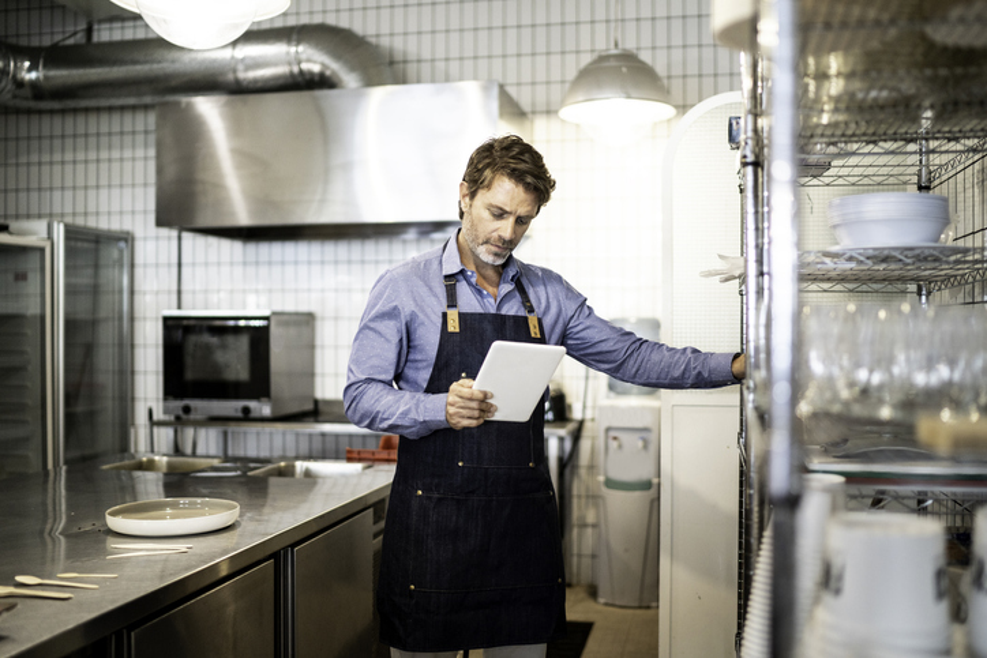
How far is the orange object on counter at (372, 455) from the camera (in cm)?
346.1
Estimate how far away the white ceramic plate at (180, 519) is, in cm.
200.0
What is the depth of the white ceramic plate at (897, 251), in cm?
129.4
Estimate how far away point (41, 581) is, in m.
1.550
